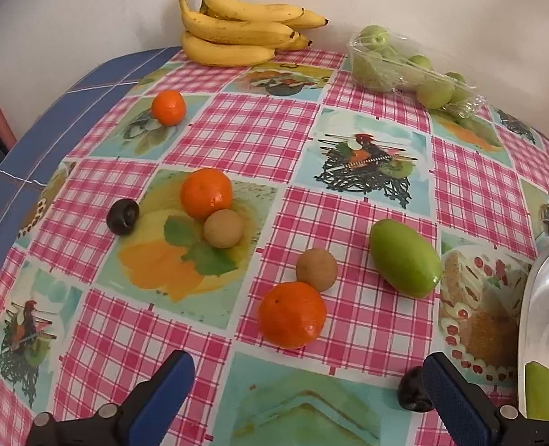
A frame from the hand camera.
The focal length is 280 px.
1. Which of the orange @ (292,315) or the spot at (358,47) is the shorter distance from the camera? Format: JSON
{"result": "orange @ (292,315)"}
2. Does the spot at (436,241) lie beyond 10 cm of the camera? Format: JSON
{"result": true}
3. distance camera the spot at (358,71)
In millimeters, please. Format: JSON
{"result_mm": 290}
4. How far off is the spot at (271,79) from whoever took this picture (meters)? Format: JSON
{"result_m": 0.322}
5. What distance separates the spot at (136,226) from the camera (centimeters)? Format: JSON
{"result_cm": 20.3}
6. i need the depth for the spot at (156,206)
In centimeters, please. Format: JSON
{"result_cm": 21.2}
